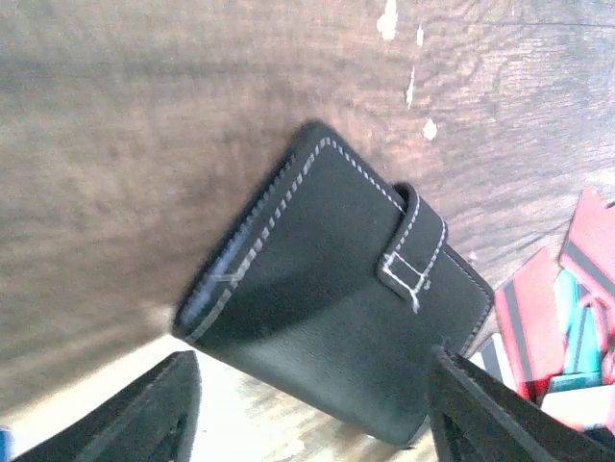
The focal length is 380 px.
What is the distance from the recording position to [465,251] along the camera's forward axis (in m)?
0.178

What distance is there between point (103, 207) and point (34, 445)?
6.2cm

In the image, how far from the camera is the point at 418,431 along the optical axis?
143mm

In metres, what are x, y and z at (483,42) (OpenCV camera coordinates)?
(0.078, -0.087, 0.169)

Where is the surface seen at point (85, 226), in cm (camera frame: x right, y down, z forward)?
(-5.7, -0.2, 9.5)

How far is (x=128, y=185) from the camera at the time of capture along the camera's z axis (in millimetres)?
99

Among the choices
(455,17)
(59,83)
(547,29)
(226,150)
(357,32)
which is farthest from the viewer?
(547,29)

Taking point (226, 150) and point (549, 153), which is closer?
point (226, 150)

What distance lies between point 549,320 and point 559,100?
12.8 centimetres

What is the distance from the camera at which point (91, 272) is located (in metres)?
0.096

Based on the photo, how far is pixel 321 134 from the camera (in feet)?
0.352

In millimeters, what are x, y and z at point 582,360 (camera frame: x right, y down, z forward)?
(184, 85, 252)

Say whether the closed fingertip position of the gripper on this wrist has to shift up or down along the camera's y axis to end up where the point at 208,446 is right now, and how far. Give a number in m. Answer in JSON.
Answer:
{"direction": "down", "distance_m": 0.032}

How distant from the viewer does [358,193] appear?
114mm

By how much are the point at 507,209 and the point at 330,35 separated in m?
0.127

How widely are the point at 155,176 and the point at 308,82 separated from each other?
58 mm

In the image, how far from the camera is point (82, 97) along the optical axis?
0.300 feet

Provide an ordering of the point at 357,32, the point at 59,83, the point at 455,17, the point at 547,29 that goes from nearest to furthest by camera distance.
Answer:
the point at 59,83 → the point at 357,32 → the point at 455,17 → the point at 547,29

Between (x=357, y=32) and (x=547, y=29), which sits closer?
(x=357, y=32)

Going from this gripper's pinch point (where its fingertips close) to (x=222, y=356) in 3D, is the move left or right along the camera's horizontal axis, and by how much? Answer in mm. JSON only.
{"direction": "left", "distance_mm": 24}

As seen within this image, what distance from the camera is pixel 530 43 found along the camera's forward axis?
18.9 centimetres

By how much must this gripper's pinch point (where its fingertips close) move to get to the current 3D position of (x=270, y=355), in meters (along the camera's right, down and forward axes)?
(-0.012, -0.001, 0.009)

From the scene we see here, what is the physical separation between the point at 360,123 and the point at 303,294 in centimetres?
6.8

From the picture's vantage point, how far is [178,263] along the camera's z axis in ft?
0.354

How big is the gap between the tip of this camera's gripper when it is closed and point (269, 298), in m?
0.022

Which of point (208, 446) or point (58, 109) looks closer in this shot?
point (58, 109)

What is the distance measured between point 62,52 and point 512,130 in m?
0.189
